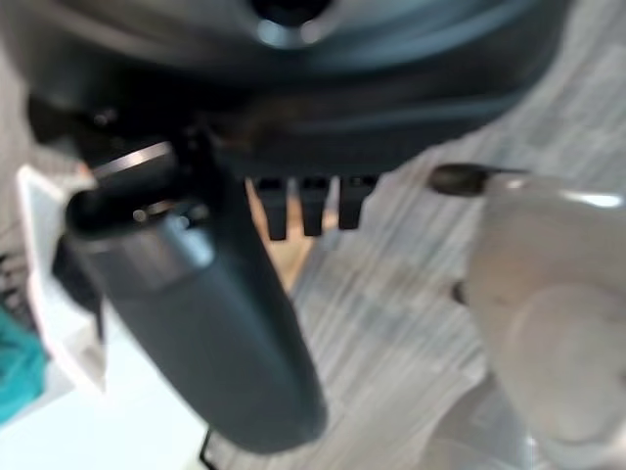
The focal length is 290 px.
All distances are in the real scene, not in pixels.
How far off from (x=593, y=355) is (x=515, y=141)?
0.53 meters

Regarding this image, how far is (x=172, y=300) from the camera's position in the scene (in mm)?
57

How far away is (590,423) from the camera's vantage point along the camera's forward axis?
15.7cm

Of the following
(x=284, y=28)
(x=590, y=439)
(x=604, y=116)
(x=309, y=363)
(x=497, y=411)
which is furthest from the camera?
(x=604, y=116)

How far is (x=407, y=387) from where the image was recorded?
82.3 centimetres

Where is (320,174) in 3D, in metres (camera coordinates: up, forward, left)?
(0.017, 0.070, -0.002)

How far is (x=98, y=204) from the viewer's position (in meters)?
0.05

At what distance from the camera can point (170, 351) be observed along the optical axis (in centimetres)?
6.4

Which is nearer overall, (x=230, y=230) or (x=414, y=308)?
(x=230, y=230)

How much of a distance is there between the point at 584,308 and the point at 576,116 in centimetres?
53.0

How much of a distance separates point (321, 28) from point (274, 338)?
0.202 feet

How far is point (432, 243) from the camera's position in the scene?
2.219ft

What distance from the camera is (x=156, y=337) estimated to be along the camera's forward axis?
0.204 feet

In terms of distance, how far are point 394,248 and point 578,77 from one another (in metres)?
0.46

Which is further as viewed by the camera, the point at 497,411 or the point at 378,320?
the point at 378,320

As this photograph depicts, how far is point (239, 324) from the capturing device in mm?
65

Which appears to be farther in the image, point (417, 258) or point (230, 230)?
point (417, 258)

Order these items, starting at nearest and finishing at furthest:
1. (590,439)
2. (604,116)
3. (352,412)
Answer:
(590,439) < (604,116) < (352,412)

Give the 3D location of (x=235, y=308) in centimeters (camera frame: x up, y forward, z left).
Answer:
(-1.4, 6.3, 1.6)

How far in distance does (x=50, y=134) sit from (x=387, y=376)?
933mm

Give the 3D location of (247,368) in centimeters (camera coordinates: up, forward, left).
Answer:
(-2.9, 7.0, 1.5)

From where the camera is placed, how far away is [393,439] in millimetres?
898

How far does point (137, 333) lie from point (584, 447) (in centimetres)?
23.1
